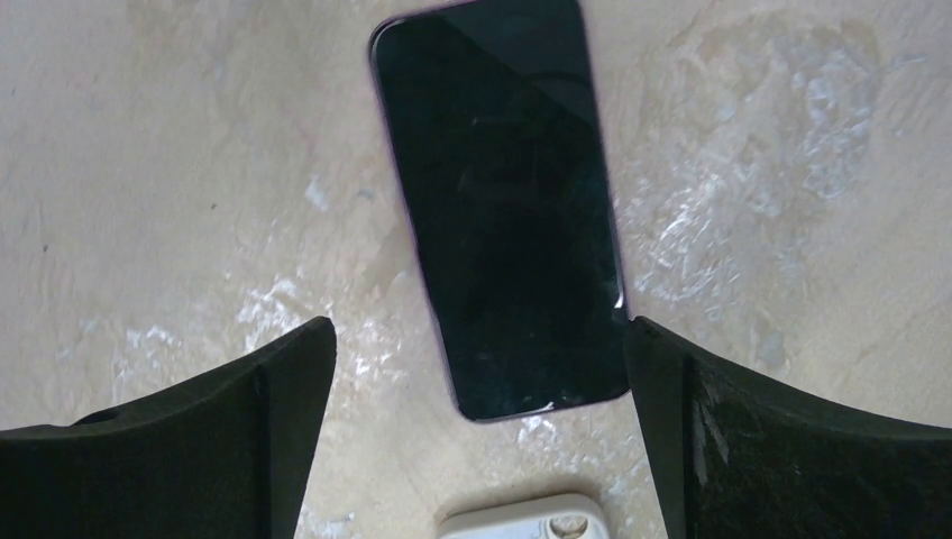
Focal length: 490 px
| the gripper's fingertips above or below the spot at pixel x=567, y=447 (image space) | Above. |
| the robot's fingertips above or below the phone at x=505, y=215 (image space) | Below. |
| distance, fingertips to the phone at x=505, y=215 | 4.5 centimetres. |
